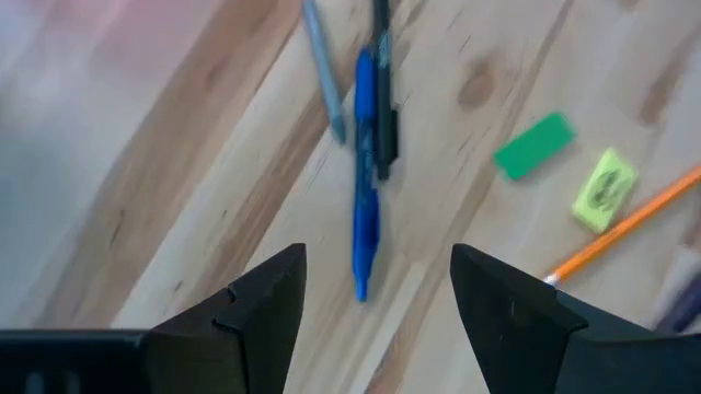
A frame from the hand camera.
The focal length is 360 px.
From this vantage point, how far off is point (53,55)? 19.0 centimetres.
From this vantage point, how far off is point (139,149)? 19.0 centimetres.
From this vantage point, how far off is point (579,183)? 21.3 centimetres.
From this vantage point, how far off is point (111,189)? 18.7 centimetres.
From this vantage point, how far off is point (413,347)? 19.5 centimetres.
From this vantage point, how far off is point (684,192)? 21.7 centimetres.
